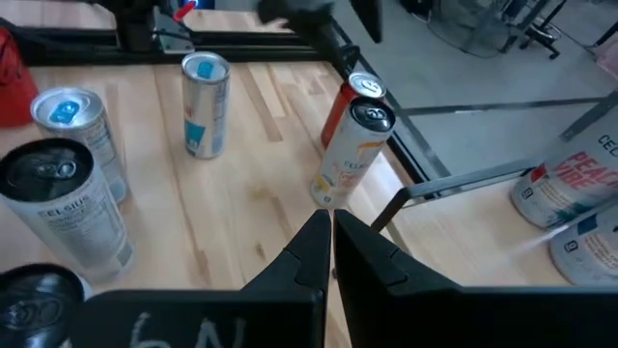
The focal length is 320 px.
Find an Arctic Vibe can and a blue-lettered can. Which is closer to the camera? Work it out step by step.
Arctic Vibe can: at (54, 189), depth ≈ 20.2 cm
Blue-lettered can: at (205, 64), depth ≈ 35.1 cm
Compare the depths: 20.2 < 35.1
Closer to the camera: Arctic Vibe can
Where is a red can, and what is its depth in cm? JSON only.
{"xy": [363, 85], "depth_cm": 42.6}
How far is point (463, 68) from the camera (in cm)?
271.4
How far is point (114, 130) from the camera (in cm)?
42.6
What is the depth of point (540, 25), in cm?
322.4
